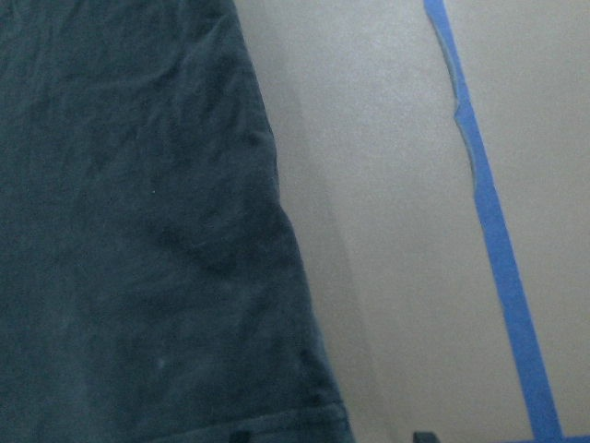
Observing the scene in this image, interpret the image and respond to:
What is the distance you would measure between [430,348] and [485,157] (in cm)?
8.7

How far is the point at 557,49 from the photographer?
201 millimetres

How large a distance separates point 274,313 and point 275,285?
11 mm

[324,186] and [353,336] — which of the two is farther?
[324,186]

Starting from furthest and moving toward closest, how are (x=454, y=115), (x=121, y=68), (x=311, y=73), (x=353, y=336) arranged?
(x=121, y=68)
(x=311, y=73)
(x=454, y=115)
(x=353, y=336)

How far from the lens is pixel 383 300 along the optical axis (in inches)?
6.98

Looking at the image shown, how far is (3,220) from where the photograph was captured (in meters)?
0.223

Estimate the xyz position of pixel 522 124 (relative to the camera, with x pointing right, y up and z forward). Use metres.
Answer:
(0.102, 0.043, 0.192)

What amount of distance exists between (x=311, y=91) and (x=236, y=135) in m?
0.046

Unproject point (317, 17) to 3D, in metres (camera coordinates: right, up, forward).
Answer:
(0.012, 0.111, 0.233)

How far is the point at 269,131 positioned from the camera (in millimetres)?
200

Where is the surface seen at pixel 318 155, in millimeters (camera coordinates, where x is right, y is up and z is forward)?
(11, 31, 205)

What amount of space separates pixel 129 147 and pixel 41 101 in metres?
0.073

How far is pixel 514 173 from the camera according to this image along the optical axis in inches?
7.27

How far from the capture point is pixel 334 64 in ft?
0.725

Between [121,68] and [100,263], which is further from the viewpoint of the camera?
[121,68]

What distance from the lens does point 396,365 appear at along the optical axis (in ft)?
0.550

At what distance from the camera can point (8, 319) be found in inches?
8.00

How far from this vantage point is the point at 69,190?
8.69 inches

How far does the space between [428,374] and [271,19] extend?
198mm

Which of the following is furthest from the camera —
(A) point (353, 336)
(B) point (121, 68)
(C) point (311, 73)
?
(B) point (121, 68)

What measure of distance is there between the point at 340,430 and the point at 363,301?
50mm
